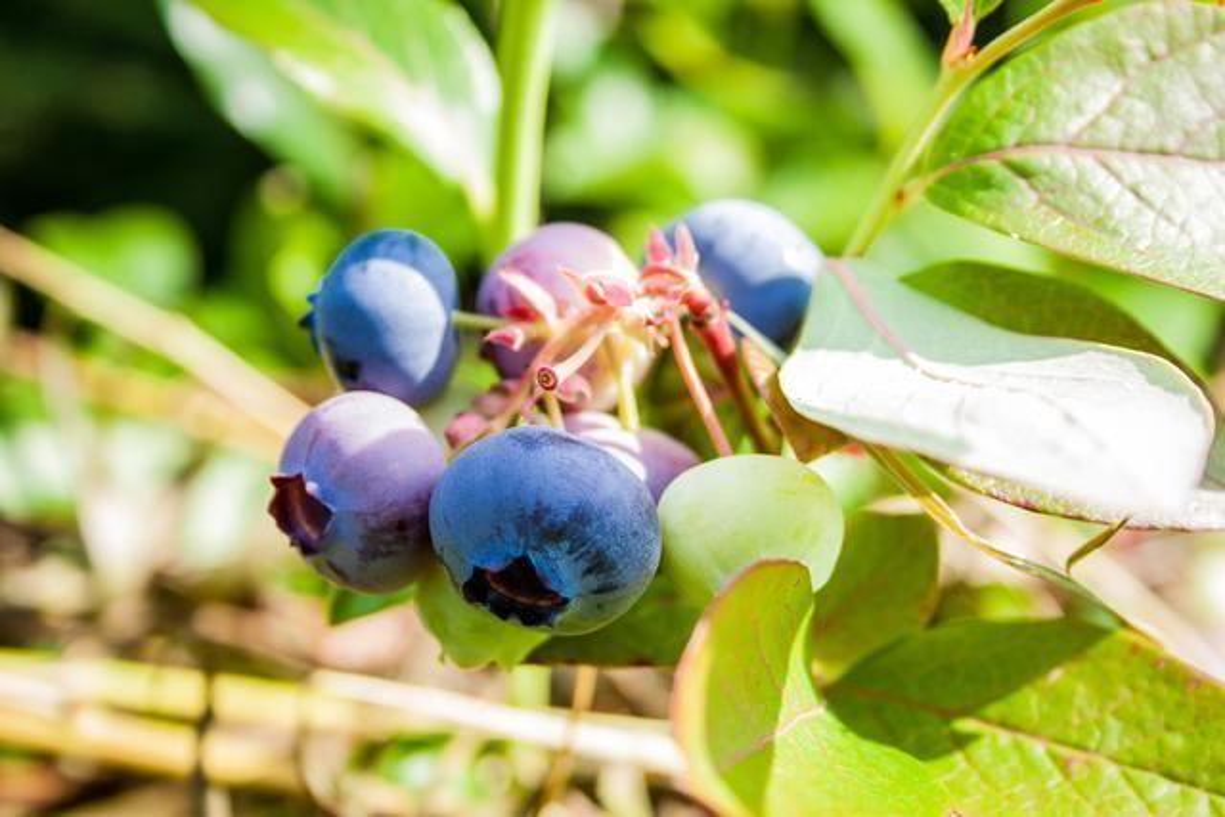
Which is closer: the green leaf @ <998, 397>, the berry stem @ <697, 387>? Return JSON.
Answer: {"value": "green leaf"}
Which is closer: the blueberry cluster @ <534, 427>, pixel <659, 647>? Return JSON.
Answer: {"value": "blueberry cluster @ <534, 427>"}
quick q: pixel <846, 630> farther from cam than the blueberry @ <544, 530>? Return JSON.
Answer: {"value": true}
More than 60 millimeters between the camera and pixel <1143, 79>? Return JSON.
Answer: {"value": true}
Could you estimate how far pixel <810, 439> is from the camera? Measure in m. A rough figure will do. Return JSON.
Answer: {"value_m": 0.13}
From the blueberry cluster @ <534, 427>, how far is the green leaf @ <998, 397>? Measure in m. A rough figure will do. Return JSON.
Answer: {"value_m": 0.03}
